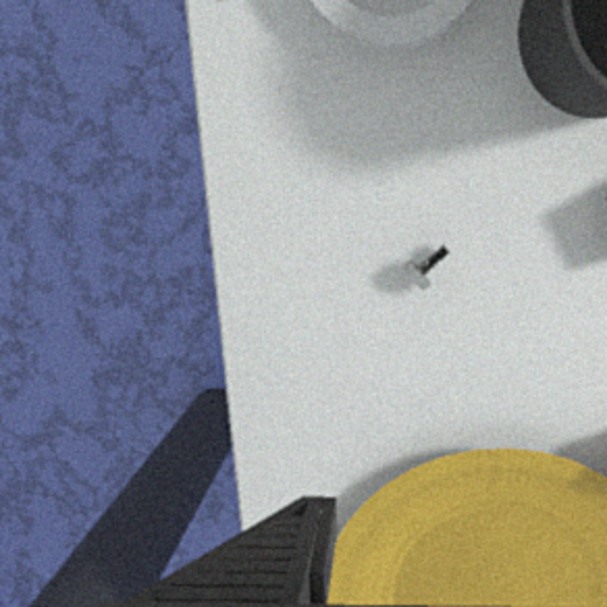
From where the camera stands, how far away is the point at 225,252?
0.43m

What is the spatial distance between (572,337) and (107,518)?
1.735 ft

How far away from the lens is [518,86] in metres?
0.40

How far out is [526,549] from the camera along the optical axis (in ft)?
1.47

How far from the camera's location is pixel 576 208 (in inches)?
15.95

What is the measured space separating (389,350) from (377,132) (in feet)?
0.42

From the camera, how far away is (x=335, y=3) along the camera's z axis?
37.7cm

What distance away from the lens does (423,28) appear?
0.37 m

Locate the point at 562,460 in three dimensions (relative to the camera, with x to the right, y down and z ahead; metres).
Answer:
(0.161, 0.097, 0.418)

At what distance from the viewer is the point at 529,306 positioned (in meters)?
0.42

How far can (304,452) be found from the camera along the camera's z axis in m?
0.46

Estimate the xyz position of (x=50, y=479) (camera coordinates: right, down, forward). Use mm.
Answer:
(-427, 301, 1221)

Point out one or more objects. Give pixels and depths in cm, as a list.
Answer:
- plate [502, 539]: 44.8 cm
- bolt [425, 267]: 41.1 cm
